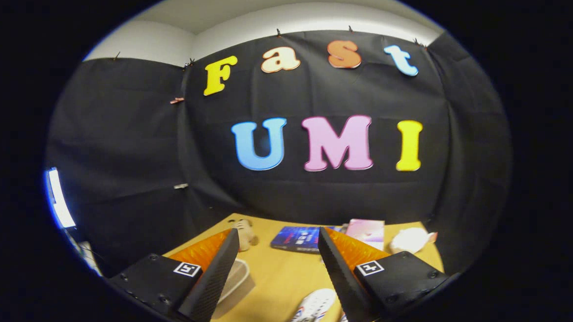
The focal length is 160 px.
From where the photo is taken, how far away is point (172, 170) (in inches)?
37.89

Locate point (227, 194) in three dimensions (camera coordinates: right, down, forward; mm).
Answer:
(-413, 271, 1060)

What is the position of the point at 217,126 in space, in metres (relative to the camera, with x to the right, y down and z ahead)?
(-0.457, -0.269, 0.991)

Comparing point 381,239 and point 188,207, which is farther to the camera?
point 188,207

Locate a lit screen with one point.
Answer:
[58,198]

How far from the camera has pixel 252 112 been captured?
2.907 feet

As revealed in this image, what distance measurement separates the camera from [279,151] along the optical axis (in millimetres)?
863

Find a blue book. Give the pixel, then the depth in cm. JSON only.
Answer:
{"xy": [300, 238], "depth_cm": 60.4}

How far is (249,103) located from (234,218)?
823 mm

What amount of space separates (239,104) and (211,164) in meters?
0.52

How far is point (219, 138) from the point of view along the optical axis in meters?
0.99

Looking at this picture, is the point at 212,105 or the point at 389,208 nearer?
the point at 389,208

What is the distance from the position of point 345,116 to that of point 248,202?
82.7 centimetres

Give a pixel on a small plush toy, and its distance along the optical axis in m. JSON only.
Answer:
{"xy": [245, 232], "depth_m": 0.659}

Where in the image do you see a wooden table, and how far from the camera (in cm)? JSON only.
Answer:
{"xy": [277, 277], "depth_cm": 42.6}

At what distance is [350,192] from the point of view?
30.33 inches

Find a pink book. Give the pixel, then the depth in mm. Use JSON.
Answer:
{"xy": [367, 229], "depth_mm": 549}

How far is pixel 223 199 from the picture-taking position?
1051 millimetres

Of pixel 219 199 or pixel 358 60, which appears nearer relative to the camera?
pixel 358 60

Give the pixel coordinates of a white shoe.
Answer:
[311, 310]

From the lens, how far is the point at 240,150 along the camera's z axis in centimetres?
94.9

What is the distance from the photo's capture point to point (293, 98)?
31.21 inches

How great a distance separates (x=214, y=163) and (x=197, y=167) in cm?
18.7
